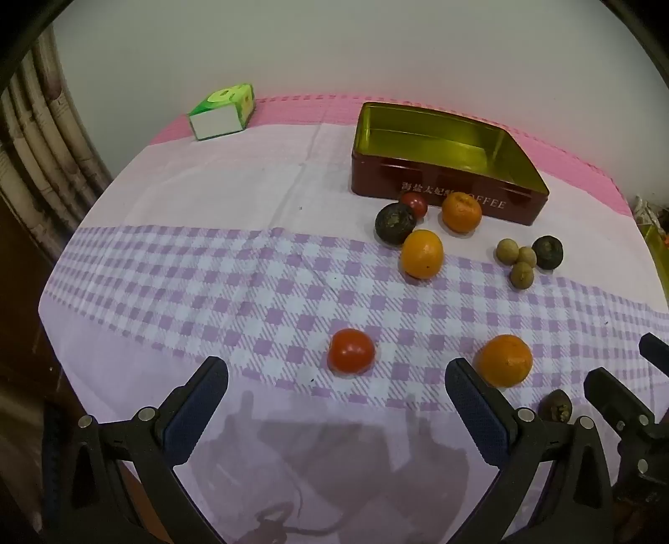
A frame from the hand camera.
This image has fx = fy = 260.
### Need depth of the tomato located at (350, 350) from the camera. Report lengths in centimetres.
15.9 cm from the camera.

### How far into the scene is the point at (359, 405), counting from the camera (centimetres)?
Maybe 15.9 cm.

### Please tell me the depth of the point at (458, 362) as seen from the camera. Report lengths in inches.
Approximately 3.8 in.

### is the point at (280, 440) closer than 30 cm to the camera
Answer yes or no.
yes

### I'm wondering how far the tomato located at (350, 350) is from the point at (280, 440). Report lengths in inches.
Around 3.2 in, point to point.

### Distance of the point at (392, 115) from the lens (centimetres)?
Around 32.2 cm.

